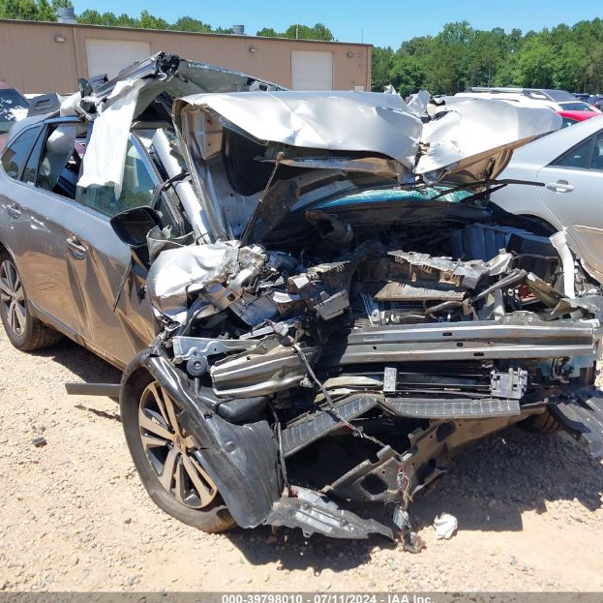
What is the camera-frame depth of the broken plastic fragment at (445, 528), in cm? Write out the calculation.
Edges: (445, 513), (445, 539)
Real size across the line of sight ≈ 12.4 cm
Size in the image = 539 - 513 = 26 px
Focal length ≈ 640 px
Depth = focal length × real size / size in the image = 640 × 12.4 / 26 = 305.2 cm
